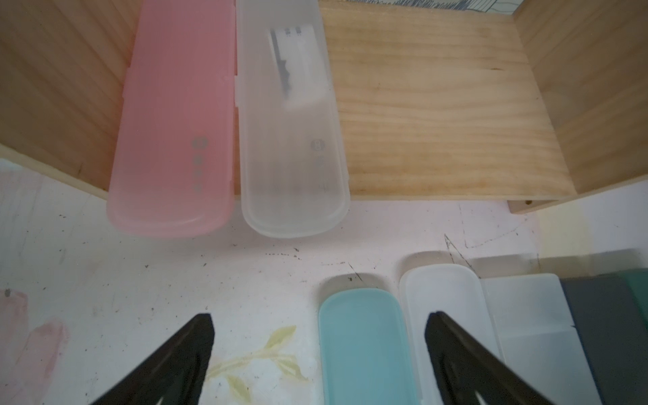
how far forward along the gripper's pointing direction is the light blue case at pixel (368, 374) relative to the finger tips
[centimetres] 4.1 centimetres in the pointing direction.
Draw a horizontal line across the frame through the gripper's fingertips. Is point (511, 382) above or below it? Point (511, 382) appears below the gripper's fingertips in the frame.
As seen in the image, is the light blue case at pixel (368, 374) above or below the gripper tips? The light blue case at pixel (368, 374) appears below the gripper tips in the image.
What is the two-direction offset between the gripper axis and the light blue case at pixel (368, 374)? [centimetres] Go 3.9 centimetres right and 11.6 centimetres down.
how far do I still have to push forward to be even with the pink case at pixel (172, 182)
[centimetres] The pink case at pixel (172, 182): 7.4 centimetres.
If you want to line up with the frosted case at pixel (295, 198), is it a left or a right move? It's left for the frosted case at pixel (295, 198).
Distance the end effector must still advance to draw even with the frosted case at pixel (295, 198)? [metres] 0.074 metres.
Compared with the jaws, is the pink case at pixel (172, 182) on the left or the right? Left, no doubt.
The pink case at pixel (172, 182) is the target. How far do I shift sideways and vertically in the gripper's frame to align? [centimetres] It's 9.6 centimetres left and 2.9 centimetres up in the gripper's frame.
